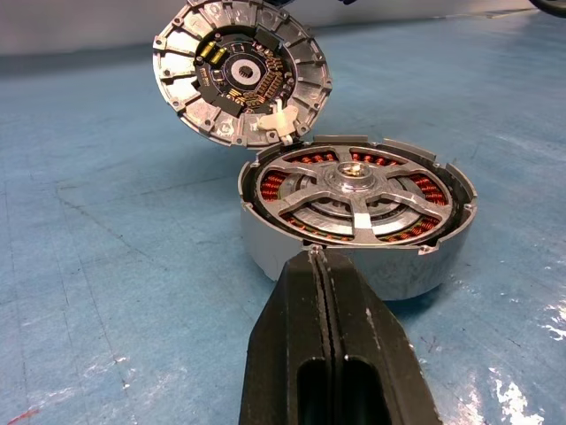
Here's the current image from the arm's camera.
- I'd like the distance from the camera to the spoked rotor at (354, 189). Measure in cm. Return JSON.
- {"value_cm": 14.1}
- Could you figure out which of the spot at (209, 327) and the spot at (551, 252) is farther away? Return JSON.
- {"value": "spot at (551, 252)"}
- How far off is the spot at (207, 48) from whoever took this picture? Measure in cm. Return JSON.
- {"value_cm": 17.6}
- Which of the two, the spot at (177, 346) or the spot at (248, 120), is further from the camera? Return JSON.
- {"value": "spot at (248, 120)"}
- Estimate the distance that separates the spoked rotor at (354, 189) and the spot at (177, 346). Measure in cm. Return JSON.
- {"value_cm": 8.8}
